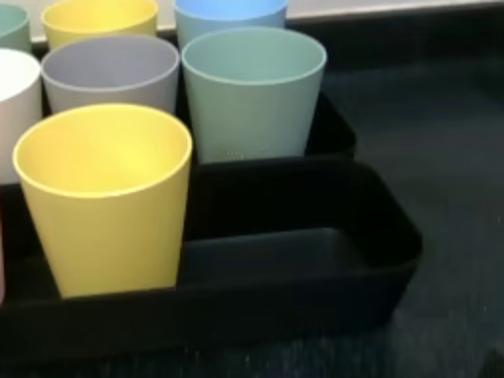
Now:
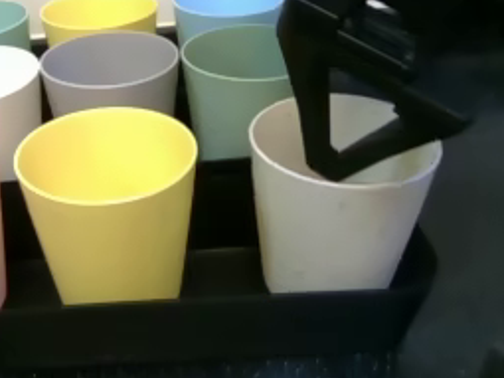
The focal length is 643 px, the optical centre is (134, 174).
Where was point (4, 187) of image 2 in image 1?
[3, 188]
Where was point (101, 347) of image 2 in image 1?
[101, 348]
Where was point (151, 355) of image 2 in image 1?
[151, 356]
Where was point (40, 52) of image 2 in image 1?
[41, 55]
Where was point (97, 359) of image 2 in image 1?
[97, 360]
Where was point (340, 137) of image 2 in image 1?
moved
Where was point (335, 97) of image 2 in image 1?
moved
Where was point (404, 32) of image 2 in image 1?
moved
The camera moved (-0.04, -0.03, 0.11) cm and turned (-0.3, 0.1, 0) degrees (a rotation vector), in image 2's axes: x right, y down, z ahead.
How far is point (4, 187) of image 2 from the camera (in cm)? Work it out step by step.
Match in image 1: (3, 188)
Lens distortion: small
With the camera's turn undone = (3, 188) rotated by (0.3, -0.1, 0) degrees = (2, 185)
Parallax in x = 2 − 4 = -2 px, too small to triangulate
Estimated depth ≈ 32.0 cm
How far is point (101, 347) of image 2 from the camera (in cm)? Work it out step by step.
Match in image 1: (101, 348)
Lens distortion: small
With the camera's turn undone = (101, 348) rotated by (0.3, -0.1, 0) degrees = (100, 344)
Parallax in y = 344 − 347 = -3 px, too small to triangulate
Estimated depth ≈ 27.6 cm
